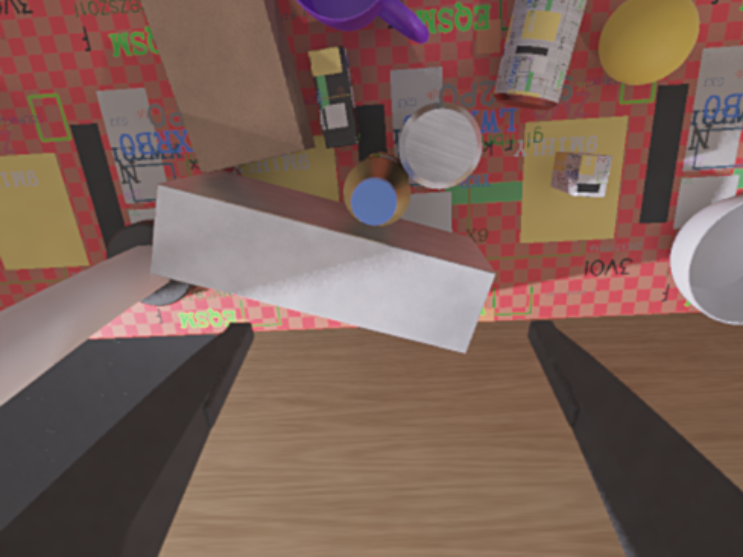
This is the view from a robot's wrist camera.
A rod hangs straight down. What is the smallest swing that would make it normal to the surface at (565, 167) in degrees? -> 90
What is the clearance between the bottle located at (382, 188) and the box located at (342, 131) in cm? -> 1.4
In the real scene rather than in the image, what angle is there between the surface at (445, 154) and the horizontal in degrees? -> 0
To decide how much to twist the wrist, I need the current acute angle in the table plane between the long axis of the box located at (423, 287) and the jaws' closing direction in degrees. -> 15
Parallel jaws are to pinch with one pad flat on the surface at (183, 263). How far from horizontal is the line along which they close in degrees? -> 90
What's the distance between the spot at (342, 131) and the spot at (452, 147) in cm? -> 13.8
